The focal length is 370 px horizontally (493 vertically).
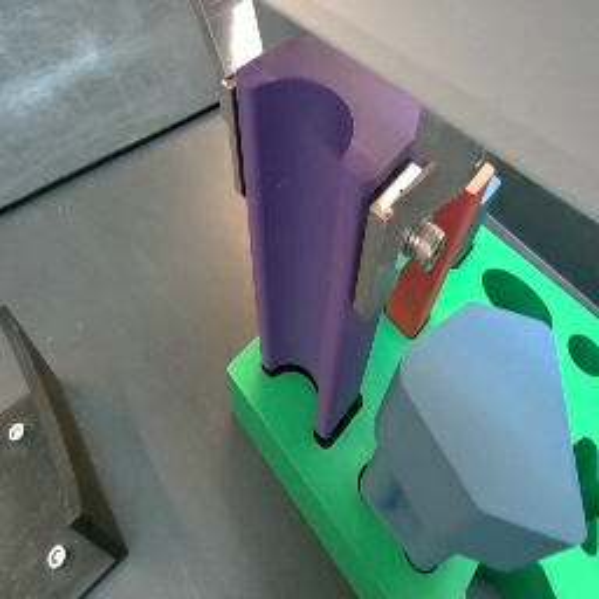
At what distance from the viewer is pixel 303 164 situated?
149 mm

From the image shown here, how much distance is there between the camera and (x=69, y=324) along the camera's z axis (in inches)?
12.03

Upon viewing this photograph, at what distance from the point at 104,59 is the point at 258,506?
38.1 cm

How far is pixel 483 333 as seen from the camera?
14.1 centimetres

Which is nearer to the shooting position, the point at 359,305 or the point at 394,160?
the point at 394,160

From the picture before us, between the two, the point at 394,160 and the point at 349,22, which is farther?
the point at 394,160

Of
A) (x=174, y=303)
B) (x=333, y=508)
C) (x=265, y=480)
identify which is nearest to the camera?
(x=333, y=508)

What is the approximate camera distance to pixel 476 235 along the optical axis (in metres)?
0.29

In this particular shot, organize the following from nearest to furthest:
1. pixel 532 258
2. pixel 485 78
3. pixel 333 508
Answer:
pixel 485 78
pixel 333 508
pixel 532 258

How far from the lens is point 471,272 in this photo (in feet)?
0.95

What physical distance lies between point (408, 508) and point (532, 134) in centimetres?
16.6

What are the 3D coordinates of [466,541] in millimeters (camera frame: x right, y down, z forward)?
(62, 65, 129)

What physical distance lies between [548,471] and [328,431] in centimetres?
11.7

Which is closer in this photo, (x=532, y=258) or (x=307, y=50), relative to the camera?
(x=307, y=50)

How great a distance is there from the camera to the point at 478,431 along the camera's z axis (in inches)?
4.82

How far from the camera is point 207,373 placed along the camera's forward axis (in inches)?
11.52

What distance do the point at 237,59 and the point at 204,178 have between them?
267 millimetres

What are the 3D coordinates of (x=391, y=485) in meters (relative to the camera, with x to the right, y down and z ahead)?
(0.048, 0.068, 0.177)

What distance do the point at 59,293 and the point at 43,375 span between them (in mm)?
103

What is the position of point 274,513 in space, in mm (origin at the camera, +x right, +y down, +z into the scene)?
(-12, 110, 248)

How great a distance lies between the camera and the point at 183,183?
15.47 inches

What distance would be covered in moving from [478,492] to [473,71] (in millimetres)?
94

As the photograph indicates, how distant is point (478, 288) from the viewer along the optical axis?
28.3 cm
